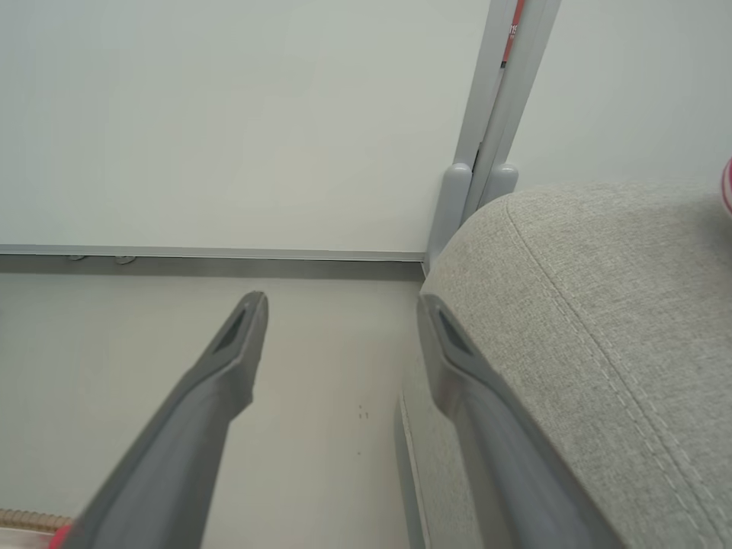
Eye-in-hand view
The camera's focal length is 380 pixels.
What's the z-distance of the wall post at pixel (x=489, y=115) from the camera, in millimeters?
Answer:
531 mm.
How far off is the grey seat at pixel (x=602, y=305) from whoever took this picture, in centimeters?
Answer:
19.2 cm.
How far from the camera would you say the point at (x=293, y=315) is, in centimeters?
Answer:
64.1 cm.
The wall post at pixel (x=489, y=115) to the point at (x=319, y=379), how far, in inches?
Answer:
17.2 in.
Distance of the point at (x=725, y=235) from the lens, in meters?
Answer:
0.209 m.
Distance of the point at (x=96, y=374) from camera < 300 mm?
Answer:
Nope.
